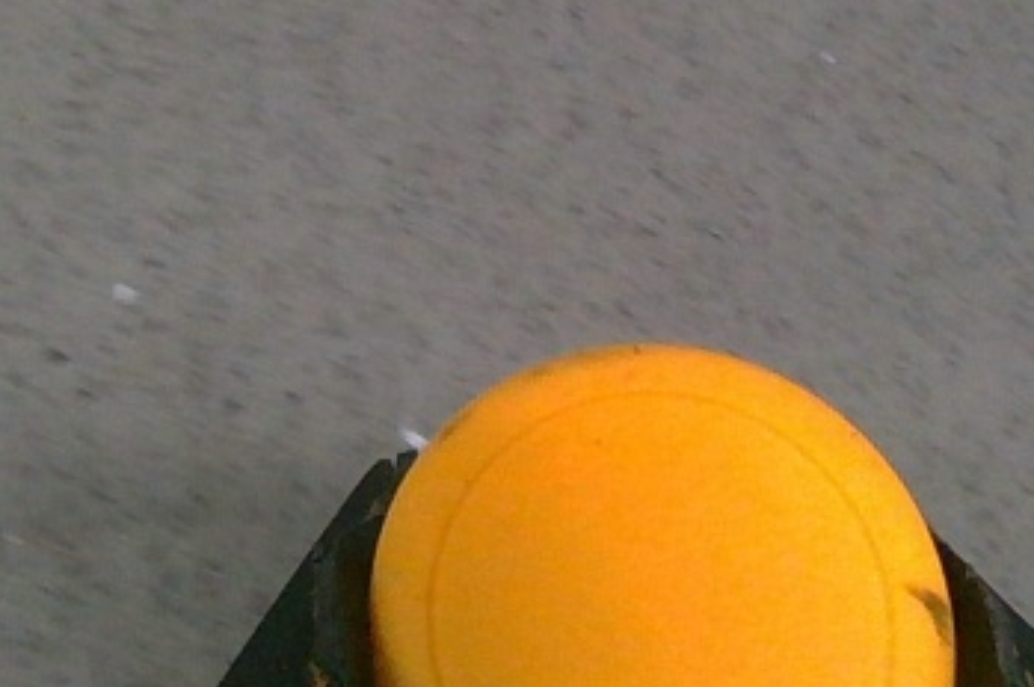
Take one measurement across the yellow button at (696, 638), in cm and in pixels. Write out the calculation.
Actual span: about 3.6 cm
Edges: (377, 638), (949, 638)
Apparent span = 949 - 377 = 572 px
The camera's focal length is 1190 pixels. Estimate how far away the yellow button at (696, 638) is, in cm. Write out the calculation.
Distance from the camera = focal length * actual span / apparent span = 1190 * 3.6 / 572 = 7.5 cm
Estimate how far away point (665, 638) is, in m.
0.072
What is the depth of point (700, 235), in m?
0.250
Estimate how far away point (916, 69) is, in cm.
29.9
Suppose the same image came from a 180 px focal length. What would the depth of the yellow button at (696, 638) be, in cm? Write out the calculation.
Distance from the camera = focal length * actual span / apparent span = 180 * 3.6 / 572 = 1.1 cm
